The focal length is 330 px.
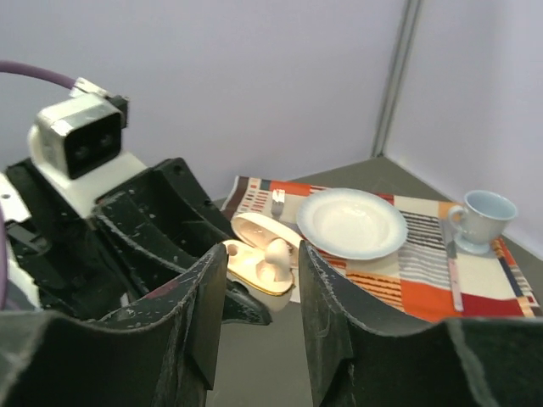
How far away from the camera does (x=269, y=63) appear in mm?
677

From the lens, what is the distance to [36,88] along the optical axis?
521mm

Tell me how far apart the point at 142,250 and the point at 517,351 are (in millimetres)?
195

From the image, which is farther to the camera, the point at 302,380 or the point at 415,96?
the point at 415,96

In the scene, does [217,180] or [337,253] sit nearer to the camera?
[337,253]

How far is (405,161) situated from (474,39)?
32.4 centimetres

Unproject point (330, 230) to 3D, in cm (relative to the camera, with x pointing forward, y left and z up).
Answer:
(64.5, -11.4, -4.6)

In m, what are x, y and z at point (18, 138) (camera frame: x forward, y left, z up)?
(0.548, 0.422, 0.113)

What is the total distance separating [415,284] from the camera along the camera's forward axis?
55.6 cm

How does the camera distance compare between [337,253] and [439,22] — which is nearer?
[337,253]

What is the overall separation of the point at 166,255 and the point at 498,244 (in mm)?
667

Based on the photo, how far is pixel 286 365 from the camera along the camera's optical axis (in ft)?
1.465

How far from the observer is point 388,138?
0.932m

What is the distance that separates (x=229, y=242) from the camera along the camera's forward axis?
210mm

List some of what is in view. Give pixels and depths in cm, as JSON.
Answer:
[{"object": "case", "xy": [246, 264], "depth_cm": 19.7}]

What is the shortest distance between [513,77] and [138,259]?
722 mm

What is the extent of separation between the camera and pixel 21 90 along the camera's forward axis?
0.514 metres

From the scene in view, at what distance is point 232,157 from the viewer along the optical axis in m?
0.763
